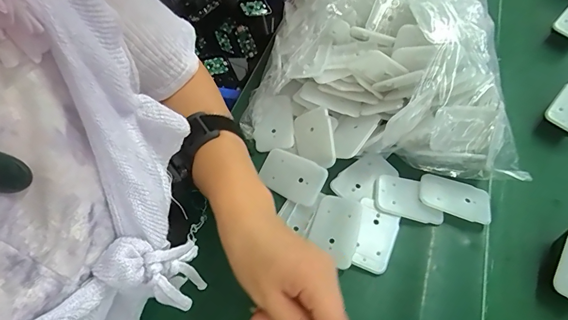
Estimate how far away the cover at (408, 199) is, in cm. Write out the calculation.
Edges: (374, 194), (443, 212)
Real size ≈ 7.1 cm
Apparent size = √((443 − 374)² + (212 − 194)²) = 71 px
Focal length ≈ 370 px
Distance from the camera = focal length × real size / apparent size = 370 × 7.1 / 71 = 37.0 cm
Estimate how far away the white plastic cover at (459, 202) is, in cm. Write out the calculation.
Edges: (419, 185), (490, 210)
Real size ≈ 7.6 cm
Apparent size = √((490 − 419)² + (210 − 185)²) = 75 px
Distance from the camera = focal length × real size / apparent size = 370 × 7.6 / 75 = 37.5 cm
